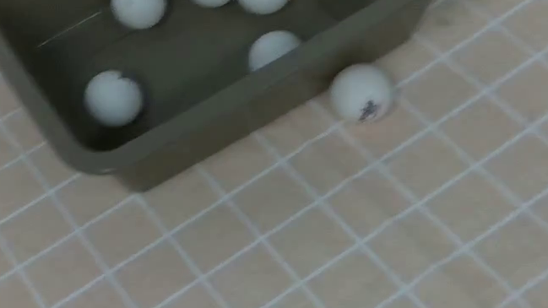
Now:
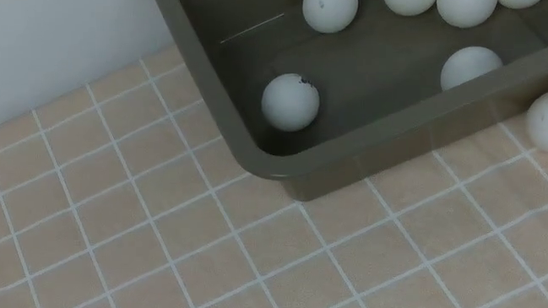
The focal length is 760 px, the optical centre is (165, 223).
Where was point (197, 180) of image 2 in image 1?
[33, 182]
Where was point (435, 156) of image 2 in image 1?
[256, 137]
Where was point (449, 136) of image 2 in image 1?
[268, 115]
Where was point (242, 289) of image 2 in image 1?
[91, 284]
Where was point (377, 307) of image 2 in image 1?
[220, 284]
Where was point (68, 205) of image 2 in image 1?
out of view
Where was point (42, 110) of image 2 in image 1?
out of view
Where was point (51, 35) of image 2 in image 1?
out of view
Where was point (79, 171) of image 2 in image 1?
out of view
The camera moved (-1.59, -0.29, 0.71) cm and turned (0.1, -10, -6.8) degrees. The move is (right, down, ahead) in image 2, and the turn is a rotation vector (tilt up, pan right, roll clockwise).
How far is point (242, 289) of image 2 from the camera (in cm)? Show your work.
Match in image 1: (91, 284)
Lens distortion: small
Without the rotation = (91, 284) rotated by (-0.1, 10, 6.8) degrees = (217, 284)
Parallax in x = 217 − 242 = -25 px
Pixels from centre = 217 − 165 = 52 px
Depth = (focal length × move right − pixels from centre × move ahead) / parallax = (760 × (-1.59) − 52 × 0.71) / (-25) = (-1208.4 − 36.92) / (-25) = -1245.32 / (-25) = 49.8 cm
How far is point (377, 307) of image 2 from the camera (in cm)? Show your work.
Match in image 1: (220, 284)
Lens distortion: small
Without the rotation = (220, 284) rotated by (-0.1, 10, 6.8) degrees = (348, 301)
Parallax in x = 348 − 377 = -29 px
Pixels from centre = 348 − 165 = 183 px
Depth = (focal length × move right − pixels from centre × move ahead) / parallax = (760 × (-1.59) − 183 × 0.71) / (-29) = (-1208.4 − 129.93) / (-29) = -1338.33 / (-29) = 46.1 cm
